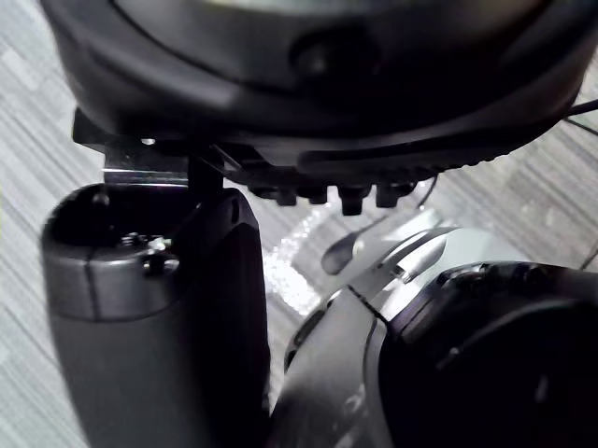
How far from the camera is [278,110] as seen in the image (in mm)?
55

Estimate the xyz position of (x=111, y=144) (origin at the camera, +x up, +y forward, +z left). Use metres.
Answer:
(0.018, 0.061, 0.042)

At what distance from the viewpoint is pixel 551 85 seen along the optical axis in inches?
2.21

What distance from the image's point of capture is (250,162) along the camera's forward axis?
7.1 cm

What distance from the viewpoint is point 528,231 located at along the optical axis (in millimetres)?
605

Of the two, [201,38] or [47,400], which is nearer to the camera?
[201,38]

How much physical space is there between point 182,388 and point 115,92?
0.057 m

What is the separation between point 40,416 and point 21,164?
673mm

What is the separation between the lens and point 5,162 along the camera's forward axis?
25.31 inches

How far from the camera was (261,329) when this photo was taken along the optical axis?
0.256ft

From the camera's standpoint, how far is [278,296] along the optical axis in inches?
26.53

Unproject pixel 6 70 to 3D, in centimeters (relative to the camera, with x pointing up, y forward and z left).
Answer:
(35.7, 61.2, 67.4)

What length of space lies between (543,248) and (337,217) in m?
0.450

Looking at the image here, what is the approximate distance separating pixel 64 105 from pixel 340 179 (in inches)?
32.25

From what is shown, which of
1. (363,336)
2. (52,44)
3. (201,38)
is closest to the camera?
(201,38)

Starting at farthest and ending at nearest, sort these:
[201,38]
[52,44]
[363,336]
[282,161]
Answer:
1. [52,44]
2. [363,336]
3. [282,161]
4. [201,38]

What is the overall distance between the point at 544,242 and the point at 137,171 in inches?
30.76

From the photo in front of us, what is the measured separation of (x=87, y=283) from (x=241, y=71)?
0.140ft

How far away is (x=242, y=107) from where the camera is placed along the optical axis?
5.4 cm

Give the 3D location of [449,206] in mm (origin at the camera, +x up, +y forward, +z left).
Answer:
(45, 593, -305)

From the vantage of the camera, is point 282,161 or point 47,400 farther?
point 47,400

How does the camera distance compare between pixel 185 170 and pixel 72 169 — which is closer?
pixel 185 170

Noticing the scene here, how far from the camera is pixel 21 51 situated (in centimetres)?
60.7
